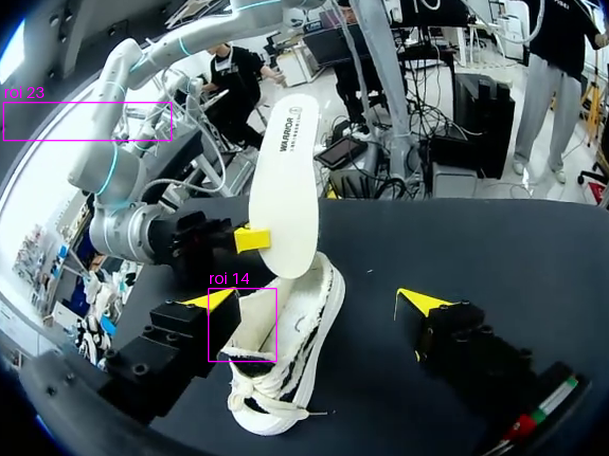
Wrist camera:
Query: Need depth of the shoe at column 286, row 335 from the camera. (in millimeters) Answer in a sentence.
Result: From the lens, the shoe at column 286, row 335 is about 282 millimetres away.
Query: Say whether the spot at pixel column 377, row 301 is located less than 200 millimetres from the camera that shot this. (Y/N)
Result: N.
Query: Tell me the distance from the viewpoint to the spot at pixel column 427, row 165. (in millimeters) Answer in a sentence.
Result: From the viewpoint of this photo, the spot at pixel column 427, row 165 is 996 millimetres away.
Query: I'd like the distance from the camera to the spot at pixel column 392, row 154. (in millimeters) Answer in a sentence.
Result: The distance between the lens and the spot at pixel column 392, row 154 is 1135 millimetres.
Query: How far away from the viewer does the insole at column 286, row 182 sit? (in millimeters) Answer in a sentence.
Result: The picture puts the insole at column 286, row 182 at a depth of 255 millimetres.
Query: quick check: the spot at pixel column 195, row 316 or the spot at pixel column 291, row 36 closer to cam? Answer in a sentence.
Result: The spot at pixel column 195, row 316 and the spot at pixel column 291, row 36 differ in depth, and the closer of them is the spot at pixel column 195, row 316.
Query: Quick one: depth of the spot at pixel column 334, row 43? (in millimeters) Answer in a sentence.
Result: In this image, the depth of the spot at pixel column 334, row 43 is roughly 897 millimetres.
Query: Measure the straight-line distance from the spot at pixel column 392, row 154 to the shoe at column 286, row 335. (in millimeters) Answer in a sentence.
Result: A string stretched from the spot at pixel column 392, row 154 to the shoe at column 286, row 335 would measure 1140 millimetres.
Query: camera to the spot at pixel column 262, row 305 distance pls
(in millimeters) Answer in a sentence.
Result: The distance between the camera and the spot at pixel column 262, row 305 comes out to 260 millimetres.
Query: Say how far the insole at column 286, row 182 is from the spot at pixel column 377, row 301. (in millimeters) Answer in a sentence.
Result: A straight line from the insole at column 286, row 182 to the spot at pixel column 377, row 301 would be 189 millimetres long.
